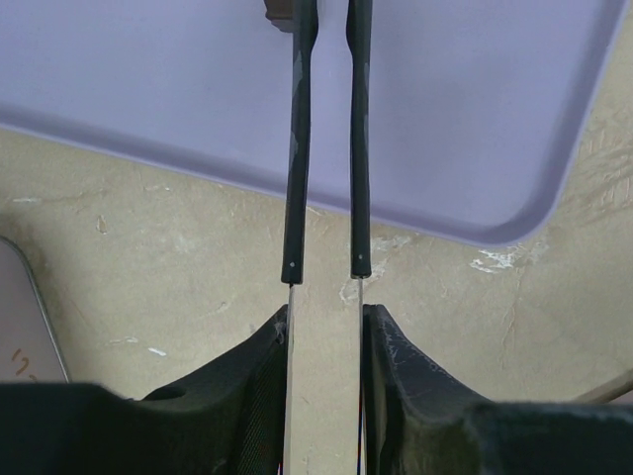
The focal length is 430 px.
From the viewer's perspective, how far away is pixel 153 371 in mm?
244

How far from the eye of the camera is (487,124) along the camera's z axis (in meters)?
0.21

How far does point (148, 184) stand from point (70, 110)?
0.154ft

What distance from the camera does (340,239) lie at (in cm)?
22.6

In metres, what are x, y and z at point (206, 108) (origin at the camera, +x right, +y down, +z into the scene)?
(-0.052, -0.062, 0.210)

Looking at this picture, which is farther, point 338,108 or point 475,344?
point 475,344

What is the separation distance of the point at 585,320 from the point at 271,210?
0.19 metres

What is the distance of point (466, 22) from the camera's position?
0.20 metres

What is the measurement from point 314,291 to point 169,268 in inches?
3.01

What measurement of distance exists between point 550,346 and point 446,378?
195mm

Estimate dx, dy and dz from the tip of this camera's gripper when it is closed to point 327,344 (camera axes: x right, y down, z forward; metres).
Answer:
(-0.001, 0.034, 0.092)

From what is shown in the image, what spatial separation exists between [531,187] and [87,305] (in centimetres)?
24.3

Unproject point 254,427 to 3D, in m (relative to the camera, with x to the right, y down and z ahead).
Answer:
(-0.011, 0.034, 0.076)

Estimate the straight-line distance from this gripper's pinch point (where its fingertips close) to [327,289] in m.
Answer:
0.09

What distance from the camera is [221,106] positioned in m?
0.21

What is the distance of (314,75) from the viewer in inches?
8.11

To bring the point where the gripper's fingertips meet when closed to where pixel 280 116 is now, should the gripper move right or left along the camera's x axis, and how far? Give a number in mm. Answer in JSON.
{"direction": "left", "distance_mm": 25}

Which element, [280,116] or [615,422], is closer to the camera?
[615,422]

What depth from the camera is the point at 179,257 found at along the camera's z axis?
229 millimetres

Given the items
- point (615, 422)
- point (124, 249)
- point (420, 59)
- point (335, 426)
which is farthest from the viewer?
point (335, 426)

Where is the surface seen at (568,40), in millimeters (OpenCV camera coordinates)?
(125, -99, 200)

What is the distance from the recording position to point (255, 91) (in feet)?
0.68

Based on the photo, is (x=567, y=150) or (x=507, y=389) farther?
(x=507, y=389)

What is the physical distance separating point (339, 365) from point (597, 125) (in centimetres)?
19.3

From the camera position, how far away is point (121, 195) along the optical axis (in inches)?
8.74

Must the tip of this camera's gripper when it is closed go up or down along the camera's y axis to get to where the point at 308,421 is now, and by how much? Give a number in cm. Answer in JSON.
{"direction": "down", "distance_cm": 8.2}

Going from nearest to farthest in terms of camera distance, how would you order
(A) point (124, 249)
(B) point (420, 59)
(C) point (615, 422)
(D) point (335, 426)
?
(C) point (615, 422) < (B) point (420, 59) < (A) point (124, 249) < (D) point (335, 426)
